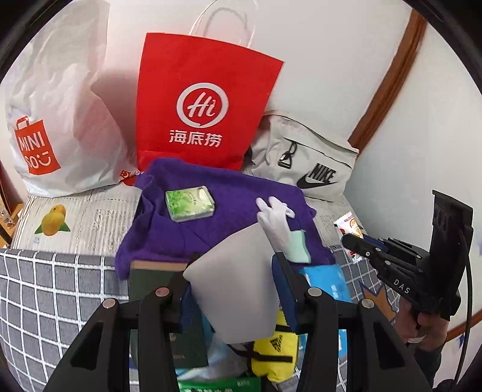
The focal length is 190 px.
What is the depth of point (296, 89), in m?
0.407
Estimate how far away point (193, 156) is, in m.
0.348
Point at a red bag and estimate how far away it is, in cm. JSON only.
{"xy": [203, 93], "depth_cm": 25.2}
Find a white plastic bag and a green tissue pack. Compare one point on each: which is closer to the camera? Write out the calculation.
White plastic bag: pixel (91, 159), depth ≈ 21.6 cm
Green tissue pack: pixel (191, 203), depth ≈ 29.7 cm
Depths: 21.6 < 29.7
Closer: white plastic bag
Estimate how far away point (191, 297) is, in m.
0.090
